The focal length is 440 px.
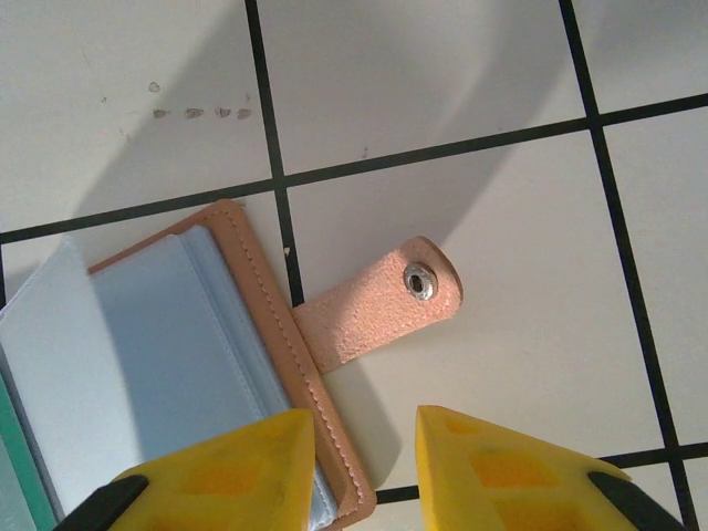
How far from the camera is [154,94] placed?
0.480ft

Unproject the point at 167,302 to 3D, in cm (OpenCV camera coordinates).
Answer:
(-5.9, 1.0, 13.7)

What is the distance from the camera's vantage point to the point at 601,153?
132 mm

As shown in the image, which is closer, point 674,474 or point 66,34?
point 674,474

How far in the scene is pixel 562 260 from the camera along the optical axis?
0.130m

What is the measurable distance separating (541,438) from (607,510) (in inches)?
3.10

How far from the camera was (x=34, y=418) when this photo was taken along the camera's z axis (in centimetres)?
13.2

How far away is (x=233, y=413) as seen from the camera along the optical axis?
130mm

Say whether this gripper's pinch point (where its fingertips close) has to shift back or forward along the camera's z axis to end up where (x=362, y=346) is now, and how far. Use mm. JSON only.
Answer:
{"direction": "forward", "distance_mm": 39}

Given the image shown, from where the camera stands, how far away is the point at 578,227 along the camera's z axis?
0.429 ft

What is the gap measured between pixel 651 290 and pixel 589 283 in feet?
0.058

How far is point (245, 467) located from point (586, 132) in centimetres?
13.2

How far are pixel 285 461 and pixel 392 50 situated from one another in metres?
0.127

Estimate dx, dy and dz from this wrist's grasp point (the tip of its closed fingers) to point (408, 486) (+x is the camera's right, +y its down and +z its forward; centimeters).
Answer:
(1.4, 2.9, 3.5)

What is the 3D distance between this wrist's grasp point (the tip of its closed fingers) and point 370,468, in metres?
0.044

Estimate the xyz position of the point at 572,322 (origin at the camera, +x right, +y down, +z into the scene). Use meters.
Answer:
(0.065, 0.015, 0.129)

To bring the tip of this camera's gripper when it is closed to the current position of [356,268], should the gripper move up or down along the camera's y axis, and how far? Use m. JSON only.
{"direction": "up", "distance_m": 0.035}

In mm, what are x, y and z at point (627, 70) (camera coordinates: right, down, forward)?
(85, -62, 134)

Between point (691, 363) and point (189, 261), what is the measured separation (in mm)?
154

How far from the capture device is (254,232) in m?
0.139

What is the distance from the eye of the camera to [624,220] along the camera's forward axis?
0.130 metres

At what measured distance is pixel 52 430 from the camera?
0.428 feet

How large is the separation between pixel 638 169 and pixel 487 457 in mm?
108

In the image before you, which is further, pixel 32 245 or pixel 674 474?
pixel 32 245
